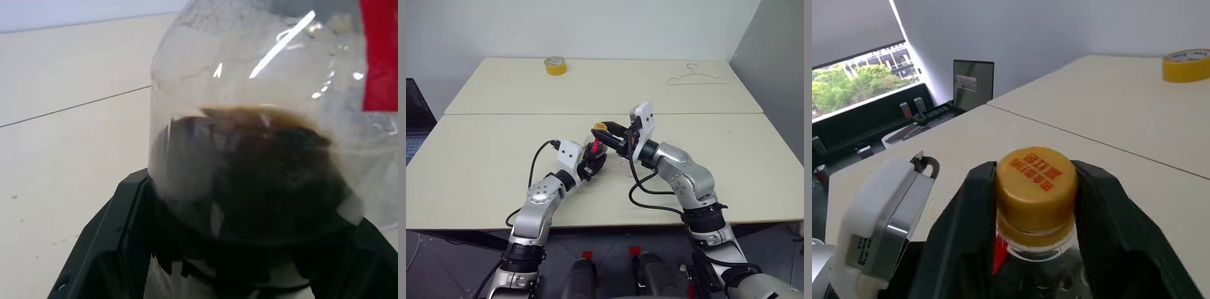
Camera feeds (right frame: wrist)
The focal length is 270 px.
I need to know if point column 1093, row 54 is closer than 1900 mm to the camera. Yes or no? yes
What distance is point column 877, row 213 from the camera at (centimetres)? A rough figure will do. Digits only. 9
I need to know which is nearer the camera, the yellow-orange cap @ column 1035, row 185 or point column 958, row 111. yellow-orange cap @ column 1035, row 185
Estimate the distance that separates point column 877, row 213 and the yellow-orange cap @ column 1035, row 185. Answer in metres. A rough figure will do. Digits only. 0.05
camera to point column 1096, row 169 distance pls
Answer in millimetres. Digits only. 90
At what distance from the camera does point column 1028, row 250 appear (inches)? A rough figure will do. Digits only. 4
